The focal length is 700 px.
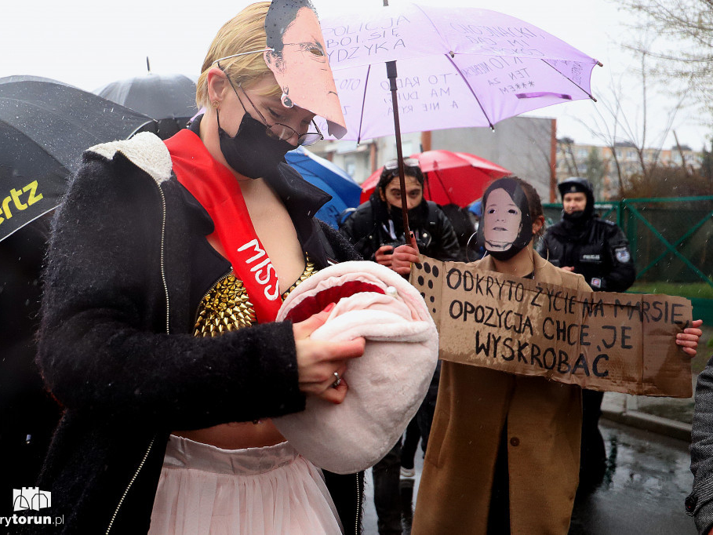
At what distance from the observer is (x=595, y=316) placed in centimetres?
323

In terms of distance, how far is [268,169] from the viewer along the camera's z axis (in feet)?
5.56

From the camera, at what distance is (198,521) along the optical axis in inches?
58.5

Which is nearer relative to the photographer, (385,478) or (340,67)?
(340,67)

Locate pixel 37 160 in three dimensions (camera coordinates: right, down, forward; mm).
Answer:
(-1178, -395, 2563)

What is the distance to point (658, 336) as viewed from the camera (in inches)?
121

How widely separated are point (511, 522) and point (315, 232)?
2162 mm

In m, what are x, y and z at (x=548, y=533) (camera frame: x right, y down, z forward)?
(0.90, 1.24, 3.30)

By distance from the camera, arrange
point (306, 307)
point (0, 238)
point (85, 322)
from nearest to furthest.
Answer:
point (85, 322) → point (306, 307) → point (0, 238)

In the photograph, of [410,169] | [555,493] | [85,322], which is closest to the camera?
[85,322]

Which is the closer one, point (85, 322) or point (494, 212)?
point (85, 322)

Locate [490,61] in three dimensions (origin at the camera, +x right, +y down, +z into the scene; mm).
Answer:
(717, -1101, 3765)

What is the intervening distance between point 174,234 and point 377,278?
0.43 metres

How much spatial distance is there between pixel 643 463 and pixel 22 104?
557 centimetres

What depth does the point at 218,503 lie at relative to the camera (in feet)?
4.97

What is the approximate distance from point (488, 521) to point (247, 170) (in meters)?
2.53

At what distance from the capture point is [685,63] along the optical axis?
33.5 ft

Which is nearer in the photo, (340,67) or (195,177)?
(195,177)

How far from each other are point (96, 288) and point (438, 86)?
2.94 metres

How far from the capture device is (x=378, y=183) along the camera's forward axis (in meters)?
5.51

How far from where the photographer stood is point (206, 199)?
158 centimetres

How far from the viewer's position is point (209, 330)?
149cm

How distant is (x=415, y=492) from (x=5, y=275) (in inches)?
148
